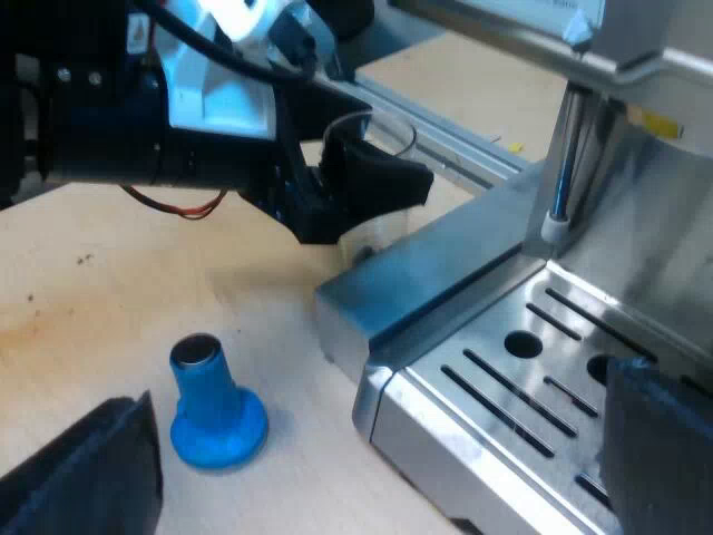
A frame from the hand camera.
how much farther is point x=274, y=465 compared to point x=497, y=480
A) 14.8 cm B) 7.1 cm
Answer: B
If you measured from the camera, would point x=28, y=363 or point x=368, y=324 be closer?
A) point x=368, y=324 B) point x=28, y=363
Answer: A
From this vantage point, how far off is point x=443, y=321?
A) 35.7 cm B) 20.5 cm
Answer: A
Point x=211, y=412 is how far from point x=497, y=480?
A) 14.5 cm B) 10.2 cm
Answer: A
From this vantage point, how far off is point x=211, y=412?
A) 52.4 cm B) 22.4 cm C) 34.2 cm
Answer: C
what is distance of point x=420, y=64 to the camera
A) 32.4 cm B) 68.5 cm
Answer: B
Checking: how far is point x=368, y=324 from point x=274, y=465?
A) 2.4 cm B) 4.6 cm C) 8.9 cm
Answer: C
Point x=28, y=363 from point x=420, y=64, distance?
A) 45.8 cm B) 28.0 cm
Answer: A
